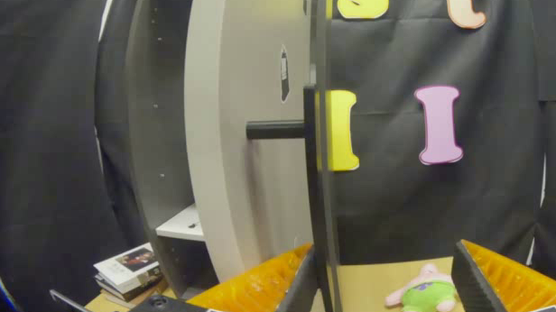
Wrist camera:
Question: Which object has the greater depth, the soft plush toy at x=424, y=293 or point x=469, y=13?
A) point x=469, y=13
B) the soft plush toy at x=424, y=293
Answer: A

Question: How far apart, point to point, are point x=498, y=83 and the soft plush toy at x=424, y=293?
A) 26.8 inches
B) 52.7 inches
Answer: A

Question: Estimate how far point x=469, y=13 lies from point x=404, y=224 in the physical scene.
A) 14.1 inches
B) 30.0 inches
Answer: B

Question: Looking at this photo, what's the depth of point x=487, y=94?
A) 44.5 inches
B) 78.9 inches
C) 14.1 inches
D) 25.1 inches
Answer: D

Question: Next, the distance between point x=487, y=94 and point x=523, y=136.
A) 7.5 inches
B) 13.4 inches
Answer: A

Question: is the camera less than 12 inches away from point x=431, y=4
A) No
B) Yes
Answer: A

